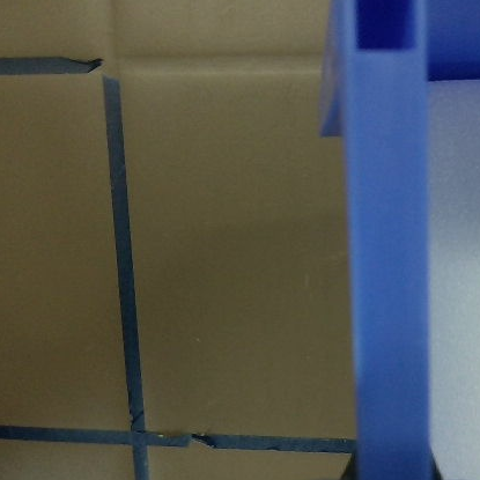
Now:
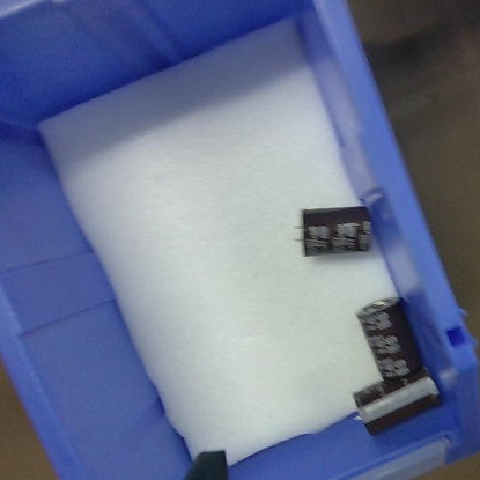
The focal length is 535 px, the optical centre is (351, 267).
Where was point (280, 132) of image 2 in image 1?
out of view
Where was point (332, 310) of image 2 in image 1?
out of view
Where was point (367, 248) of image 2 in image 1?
out of view
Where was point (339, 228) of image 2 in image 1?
out of view
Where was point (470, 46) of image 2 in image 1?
out of view
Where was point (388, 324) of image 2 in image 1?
out of view
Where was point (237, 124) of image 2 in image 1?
out of view
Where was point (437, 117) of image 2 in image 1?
out of view
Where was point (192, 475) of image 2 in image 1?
on the gripper
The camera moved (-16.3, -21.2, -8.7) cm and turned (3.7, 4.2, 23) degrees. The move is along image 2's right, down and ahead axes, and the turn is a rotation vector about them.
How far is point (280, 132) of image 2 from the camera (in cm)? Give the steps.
Same point in image 1: out of view, so can't triangulate
Estimated depth: about 35.2 cm
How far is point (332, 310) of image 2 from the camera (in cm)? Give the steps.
Same point in image 1: out of view, so can't triangulate
Estimated depth: about 36.6 cm
